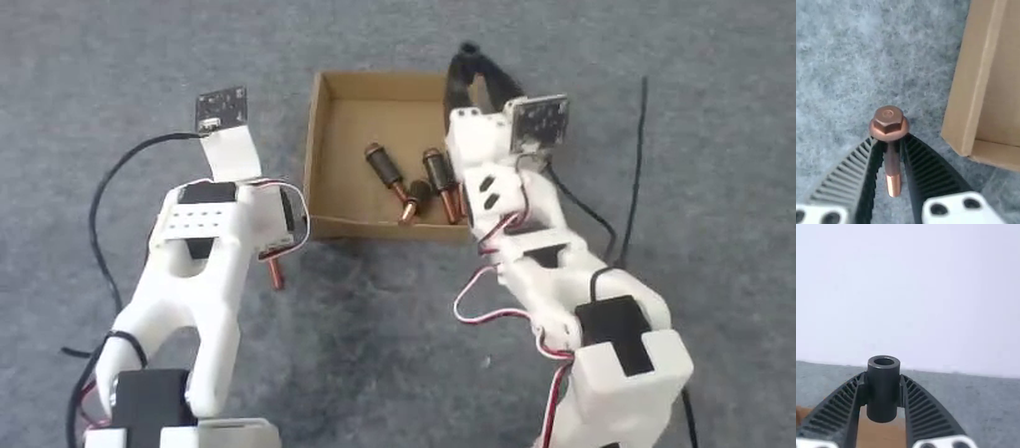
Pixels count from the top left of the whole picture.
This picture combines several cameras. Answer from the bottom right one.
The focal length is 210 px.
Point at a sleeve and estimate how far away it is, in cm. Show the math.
Location: (883, 392)
Endpoints: (868, 389), (899, 389)
Span in the image = 899 - 868 = 31 px
Actual span ≈ 1.6 cm
Depth = focal length × actual span / span in the image = 210 × 1.6 / 31 = 10.8 cm
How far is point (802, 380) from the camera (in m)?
0.35
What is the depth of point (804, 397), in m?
0.31
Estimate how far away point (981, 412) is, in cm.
25.8
